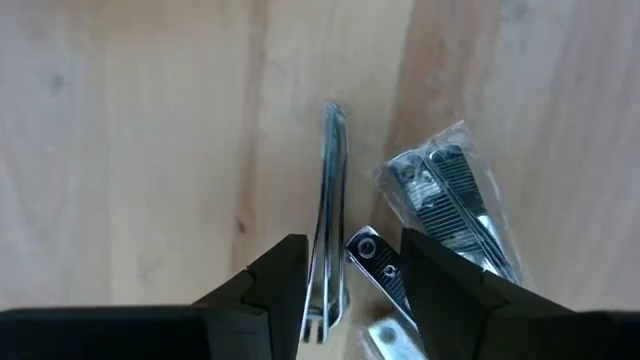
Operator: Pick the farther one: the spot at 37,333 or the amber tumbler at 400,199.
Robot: Not found
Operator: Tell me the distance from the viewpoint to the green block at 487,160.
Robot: No green block visible
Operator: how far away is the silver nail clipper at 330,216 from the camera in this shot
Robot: 4.3 inches
